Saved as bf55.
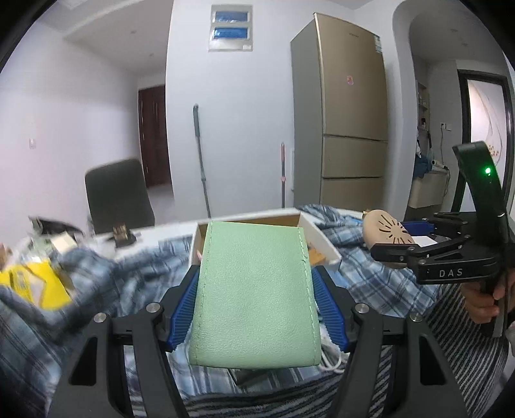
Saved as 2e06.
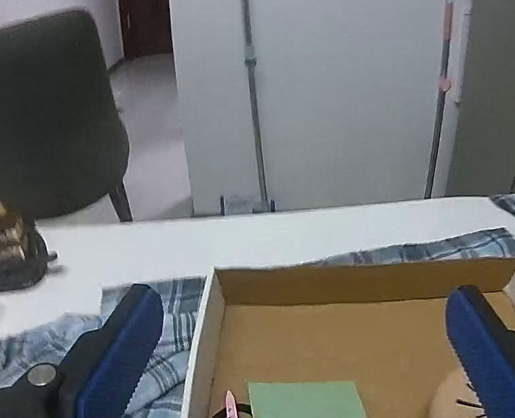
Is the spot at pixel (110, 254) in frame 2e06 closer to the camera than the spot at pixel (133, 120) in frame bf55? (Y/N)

Y

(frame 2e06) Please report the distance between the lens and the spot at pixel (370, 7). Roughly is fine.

1.13m

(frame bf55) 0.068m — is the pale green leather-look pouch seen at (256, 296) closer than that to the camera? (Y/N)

N

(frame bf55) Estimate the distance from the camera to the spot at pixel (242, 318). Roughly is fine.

0.09m

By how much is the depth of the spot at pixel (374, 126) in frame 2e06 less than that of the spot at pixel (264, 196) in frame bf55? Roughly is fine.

0.22m

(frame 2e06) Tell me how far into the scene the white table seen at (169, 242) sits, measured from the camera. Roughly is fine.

0.40m

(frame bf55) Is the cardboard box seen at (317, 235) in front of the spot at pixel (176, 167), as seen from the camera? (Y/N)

Y

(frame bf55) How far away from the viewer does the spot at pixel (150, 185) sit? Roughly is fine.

3.75m

